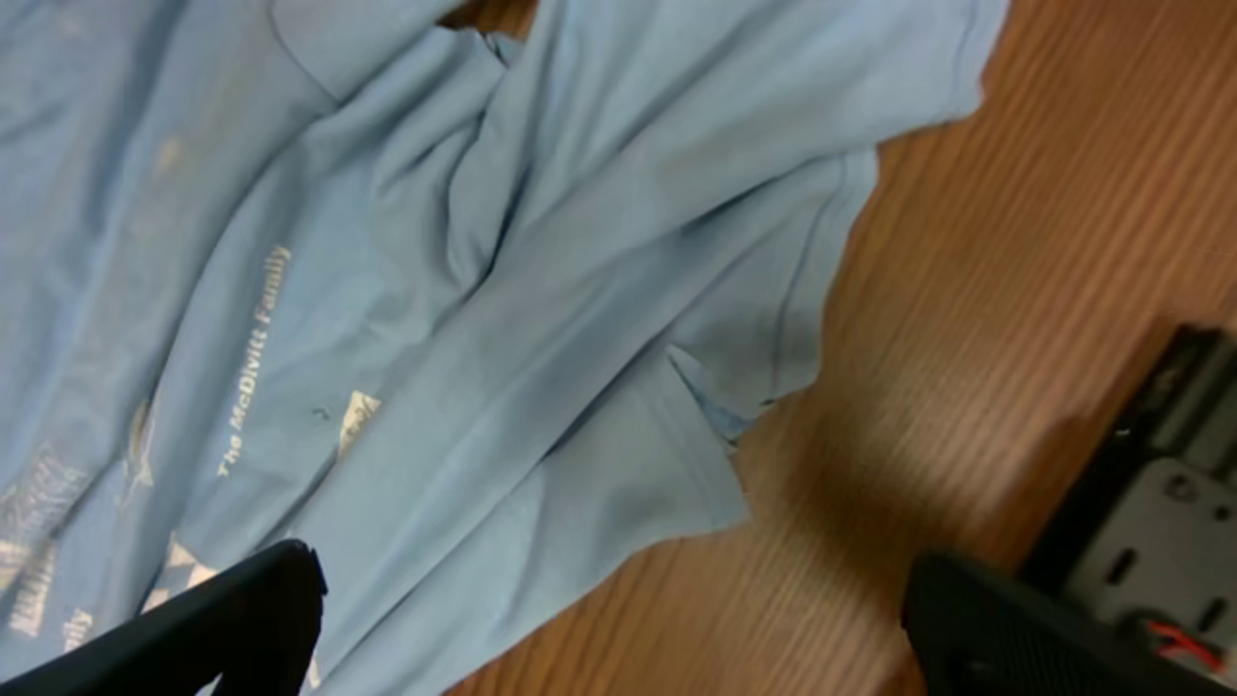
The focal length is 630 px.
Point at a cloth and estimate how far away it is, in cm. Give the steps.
Pixel: (418, 263)
Edges: (502, 45), (502, 648)
Size in the image = 648 − 45 = 603 px
Real size ≈ 24.8 cm
Distance from the camera = focal length × real size ÷ size in the image = 630 × 24.8 ÷ 603 = 25.9 cm
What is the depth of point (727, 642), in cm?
27.0
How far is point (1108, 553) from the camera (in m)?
0.247
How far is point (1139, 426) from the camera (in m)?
0.246
